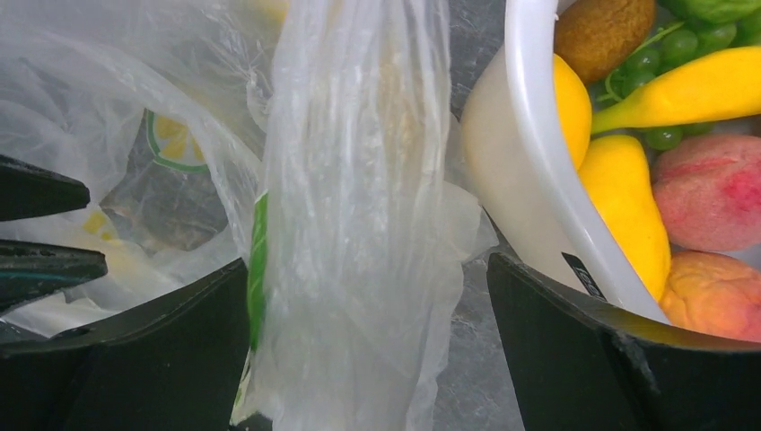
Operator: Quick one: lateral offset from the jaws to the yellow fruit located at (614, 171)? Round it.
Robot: The TCP must translate sideways to align with the yellow fruit located at (614, 171), by 13 cm right.
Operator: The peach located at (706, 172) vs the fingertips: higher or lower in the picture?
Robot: The peach located at (706, 172) is higher in the picture.
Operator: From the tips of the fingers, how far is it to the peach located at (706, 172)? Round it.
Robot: From the end effector fingertips to the peach located at (706, 172) it is 20 cm.
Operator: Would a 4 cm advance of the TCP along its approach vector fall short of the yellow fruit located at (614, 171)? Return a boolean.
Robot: True
